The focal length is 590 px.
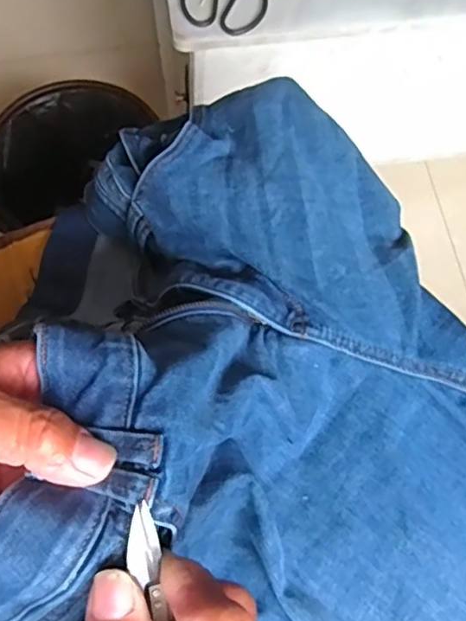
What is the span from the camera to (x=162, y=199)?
0.43 metres

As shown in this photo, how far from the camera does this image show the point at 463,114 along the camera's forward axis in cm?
93.5

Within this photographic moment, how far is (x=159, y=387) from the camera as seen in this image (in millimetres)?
264

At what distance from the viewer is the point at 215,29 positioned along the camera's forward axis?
681mm

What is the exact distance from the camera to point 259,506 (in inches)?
13.31

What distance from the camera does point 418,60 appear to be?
0.79 meters

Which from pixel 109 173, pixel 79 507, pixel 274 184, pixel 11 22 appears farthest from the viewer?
pixel 11 22

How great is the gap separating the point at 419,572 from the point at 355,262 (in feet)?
0.63

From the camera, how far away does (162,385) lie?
0.27 m

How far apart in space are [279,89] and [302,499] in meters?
0.30

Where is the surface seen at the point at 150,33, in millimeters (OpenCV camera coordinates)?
(-150, -503, 1073)

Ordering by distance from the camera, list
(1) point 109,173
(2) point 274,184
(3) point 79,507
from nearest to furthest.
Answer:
(3) point 79,507 → (2) point 274,184 → (1) point 109,173

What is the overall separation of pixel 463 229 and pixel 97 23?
2.544ft

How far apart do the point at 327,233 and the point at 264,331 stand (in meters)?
0.08

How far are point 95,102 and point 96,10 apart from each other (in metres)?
0.42

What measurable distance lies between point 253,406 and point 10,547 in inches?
6.10

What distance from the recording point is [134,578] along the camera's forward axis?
0.787 ft

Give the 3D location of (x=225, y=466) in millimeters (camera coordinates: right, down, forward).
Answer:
(-5, 89, 340)

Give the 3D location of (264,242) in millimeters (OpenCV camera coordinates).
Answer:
(20, -45, 396)

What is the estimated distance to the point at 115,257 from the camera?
51.2 centimetres

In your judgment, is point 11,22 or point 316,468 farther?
point 11,22

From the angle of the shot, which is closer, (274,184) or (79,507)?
(79,507)

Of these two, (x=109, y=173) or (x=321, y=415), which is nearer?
(x=321, y=415)
